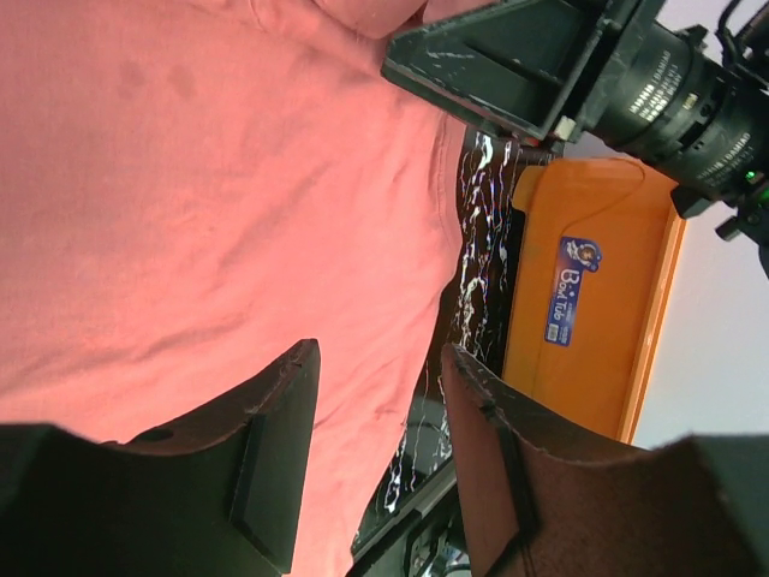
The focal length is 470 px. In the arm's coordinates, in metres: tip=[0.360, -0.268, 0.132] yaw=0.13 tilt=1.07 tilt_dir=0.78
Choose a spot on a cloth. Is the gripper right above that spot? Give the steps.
Cloth: at (225, 195)
Spot straight below the gripper: (170, 288)
Offset right in the picture ≈ 0.032 m
Offset up in the picture ≈ 0.039 m
Picture right, in the arm's axes = (cos(yaw), sin(yaw)) = (cos(0.13), sin(0.13)) = (0.992, 0.130)
Picture up, in the arm's axes = (-sin(yaw), cos(yaw)) = (-0.130, 0.992)
Move = offset right × picture right + offset up × picture up = 0.032 × (0.992, 0.130) + 0.039 × (-0.130, 0.992) = (0.027, 0.043) m
New position = tip + move = (0.360, -0.268) + (0.027, 0.043) = (0.387, -0.225) m
Length of the move = √(0.027² + 0.043²) = 0.051 m
Lined up (within 0.02 m)? 0.051 ≥ 0.02, so no
